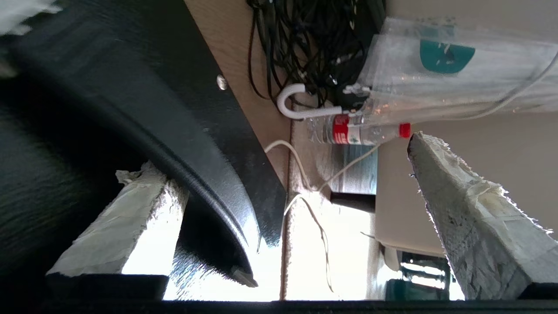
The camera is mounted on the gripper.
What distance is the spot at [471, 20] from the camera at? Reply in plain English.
About 15.4in.
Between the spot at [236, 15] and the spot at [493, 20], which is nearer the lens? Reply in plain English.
It looks like the spot at [236, 15] is nearer.
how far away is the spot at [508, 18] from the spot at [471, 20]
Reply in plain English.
Looks like 1.7in.
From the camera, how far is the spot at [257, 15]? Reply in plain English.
13.0in or so.
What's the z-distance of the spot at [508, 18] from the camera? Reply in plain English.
Close to 14.7in.
